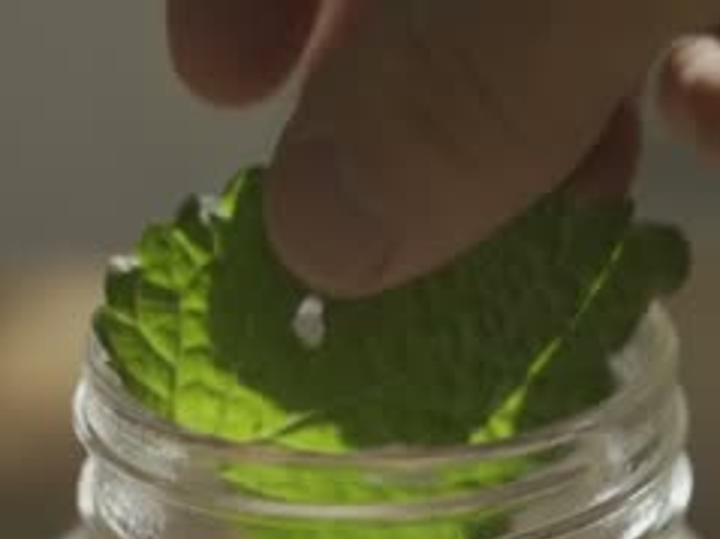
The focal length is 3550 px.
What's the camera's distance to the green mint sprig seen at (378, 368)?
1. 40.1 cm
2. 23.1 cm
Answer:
1
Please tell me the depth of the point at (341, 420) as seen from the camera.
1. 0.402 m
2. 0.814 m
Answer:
1
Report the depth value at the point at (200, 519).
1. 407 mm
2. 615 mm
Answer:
1
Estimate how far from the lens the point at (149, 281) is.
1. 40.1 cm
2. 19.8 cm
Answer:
1
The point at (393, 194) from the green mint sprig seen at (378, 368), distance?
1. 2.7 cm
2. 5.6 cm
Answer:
1
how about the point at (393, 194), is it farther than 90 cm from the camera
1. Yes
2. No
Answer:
2
